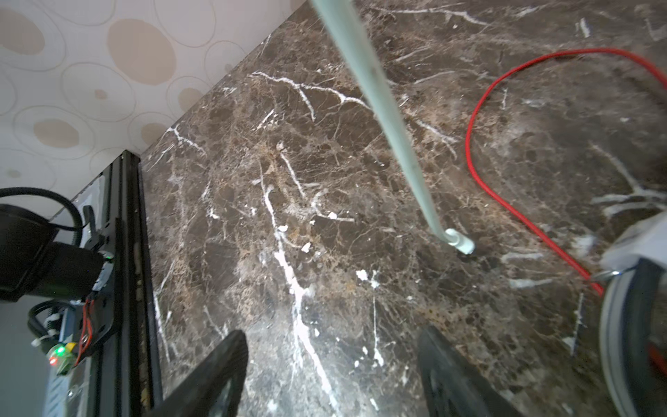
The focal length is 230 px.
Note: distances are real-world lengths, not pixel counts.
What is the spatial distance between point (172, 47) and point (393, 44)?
44.8 centimetres

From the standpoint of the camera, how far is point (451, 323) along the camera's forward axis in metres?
0.160

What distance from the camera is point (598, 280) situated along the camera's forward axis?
140 millimetres

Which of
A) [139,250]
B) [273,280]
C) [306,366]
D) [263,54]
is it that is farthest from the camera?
[263,54]

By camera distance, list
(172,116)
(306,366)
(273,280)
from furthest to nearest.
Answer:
(172,116) → (273,280) → (306,366)

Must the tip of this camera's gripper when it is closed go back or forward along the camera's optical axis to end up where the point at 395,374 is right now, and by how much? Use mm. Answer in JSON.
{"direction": "forward", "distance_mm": 66}

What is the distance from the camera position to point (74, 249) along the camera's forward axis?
0.307m

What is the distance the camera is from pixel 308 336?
0.637 ft

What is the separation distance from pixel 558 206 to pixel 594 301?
59 millimetres

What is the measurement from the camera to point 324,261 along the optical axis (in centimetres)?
21.7

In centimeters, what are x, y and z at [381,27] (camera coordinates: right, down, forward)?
(7.1, -24.5, 34.5)

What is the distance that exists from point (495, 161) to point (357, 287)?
151 mm

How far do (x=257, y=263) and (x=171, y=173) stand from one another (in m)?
0.277

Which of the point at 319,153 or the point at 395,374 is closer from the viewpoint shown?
the point at 395,374

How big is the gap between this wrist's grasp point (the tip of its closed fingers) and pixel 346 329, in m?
0.100

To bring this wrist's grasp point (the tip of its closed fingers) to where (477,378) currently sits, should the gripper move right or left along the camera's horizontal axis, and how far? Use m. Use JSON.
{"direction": "right", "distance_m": 0.041}

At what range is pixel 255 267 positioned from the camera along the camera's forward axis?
0.245 meters

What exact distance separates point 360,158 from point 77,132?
0.595 metres

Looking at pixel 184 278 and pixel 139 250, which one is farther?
pixel 139 250

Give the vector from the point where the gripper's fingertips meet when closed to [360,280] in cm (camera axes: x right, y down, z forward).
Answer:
(2.4, 0.8, 10.3)

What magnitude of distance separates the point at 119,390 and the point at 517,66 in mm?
508

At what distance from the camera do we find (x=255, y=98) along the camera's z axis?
0.401 metres

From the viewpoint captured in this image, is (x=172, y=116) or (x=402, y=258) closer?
(x=402, y=258)

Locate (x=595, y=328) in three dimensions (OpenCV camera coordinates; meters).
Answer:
(0.150, 0.066, 0.133)

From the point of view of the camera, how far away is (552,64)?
0.699 ft

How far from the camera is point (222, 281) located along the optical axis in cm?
25.5

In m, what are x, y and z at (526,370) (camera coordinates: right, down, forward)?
(0.113, 0.090, 0.136)
